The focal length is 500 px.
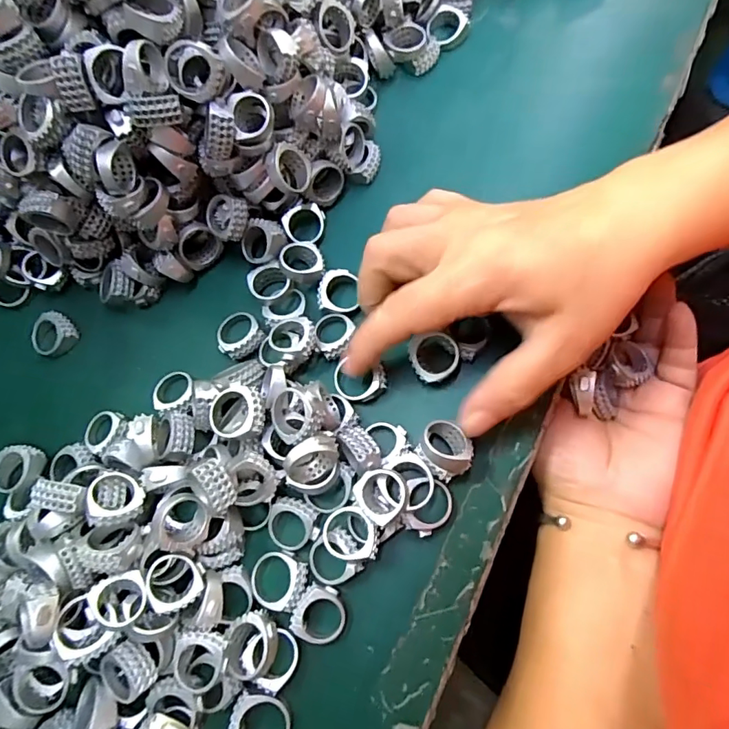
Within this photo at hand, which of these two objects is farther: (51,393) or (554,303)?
(51,393)

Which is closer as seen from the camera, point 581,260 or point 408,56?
point 581,260

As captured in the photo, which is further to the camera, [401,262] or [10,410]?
[10,410]

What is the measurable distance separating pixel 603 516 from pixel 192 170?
25.4cm

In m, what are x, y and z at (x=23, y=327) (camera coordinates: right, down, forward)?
(-0.193, -0.021, 0.283)

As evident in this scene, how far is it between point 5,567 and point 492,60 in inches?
14.32

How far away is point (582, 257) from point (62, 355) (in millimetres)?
265

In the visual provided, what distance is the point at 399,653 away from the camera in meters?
0.214

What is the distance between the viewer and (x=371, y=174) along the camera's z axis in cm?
27.8

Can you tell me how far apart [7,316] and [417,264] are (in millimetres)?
236

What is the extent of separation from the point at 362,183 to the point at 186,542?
8.05 inches

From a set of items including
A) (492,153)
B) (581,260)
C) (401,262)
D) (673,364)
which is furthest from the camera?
(492,153)

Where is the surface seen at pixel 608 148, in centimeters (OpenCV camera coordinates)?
(13.3, -11.7, 27.3)

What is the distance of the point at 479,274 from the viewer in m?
0.200

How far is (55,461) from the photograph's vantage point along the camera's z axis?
24.8 centimetres

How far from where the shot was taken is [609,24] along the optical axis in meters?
0.293

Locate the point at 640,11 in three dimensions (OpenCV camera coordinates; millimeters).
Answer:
(162, -207, 293)

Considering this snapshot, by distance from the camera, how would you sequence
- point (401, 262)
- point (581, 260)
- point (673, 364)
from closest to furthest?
point (581, 260) → point (401, 262) → point (673, 364)

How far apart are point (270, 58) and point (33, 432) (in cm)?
22.7

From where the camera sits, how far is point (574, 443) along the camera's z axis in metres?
0.242

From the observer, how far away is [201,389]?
232mm

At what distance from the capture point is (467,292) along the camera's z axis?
20.2 centimetres

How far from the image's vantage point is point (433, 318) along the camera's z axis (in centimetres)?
20.7
